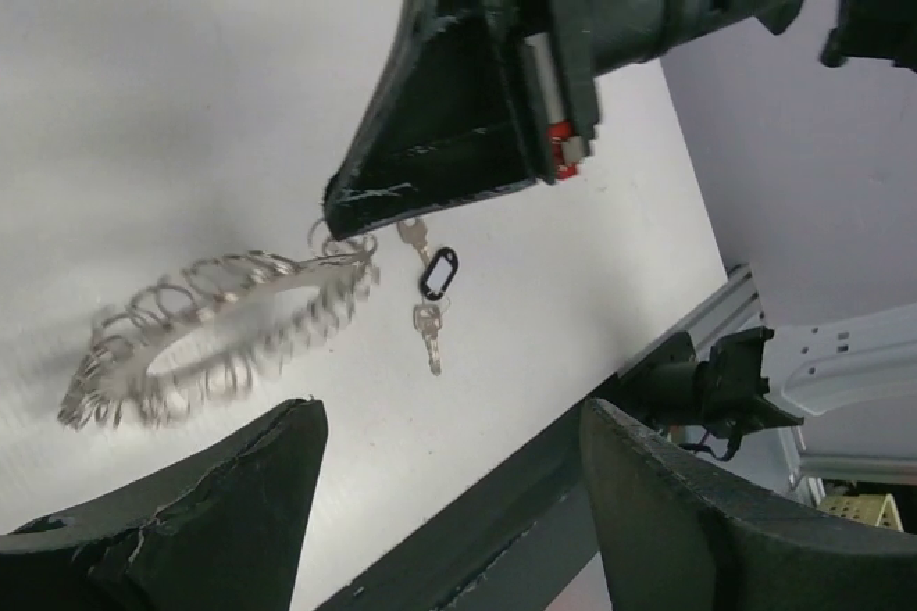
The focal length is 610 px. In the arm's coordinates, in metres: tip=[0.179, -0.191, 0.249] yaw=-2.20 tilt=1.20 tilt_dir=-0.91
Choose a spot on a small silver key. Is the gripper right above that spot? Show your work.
Small silver key: at (427, 313)
Where the gripper would land: (212, 451)
Gap right in the image ≈ 0.139 m
Gap up in the image ≈ 0.101 m
Image right, in the arm's axes = (cos(yaw), sin(yaw)) = (cos(-2.20), sin(-2.20)) = (-0.589, -0.808)
Image up, in the arm's axes = (-sin(yaw), cos(yaw)) = (0.808, -0.589)
Move = gap right × image right + gap up × image up = 0.139 × (-0.589, -0.808) + 0.101 × (0.808, -0.589) = (0.000, -0.172) m
Target = tip + move = (0.179, -0.191) + (0.000, -0.172) = (0.179, -0.363) m
Distance to move = √(0.000² + (-0.172)²) = 0.172 m
Lined up (within 0.02 m)? 0.172 ≥ 0.02, so no
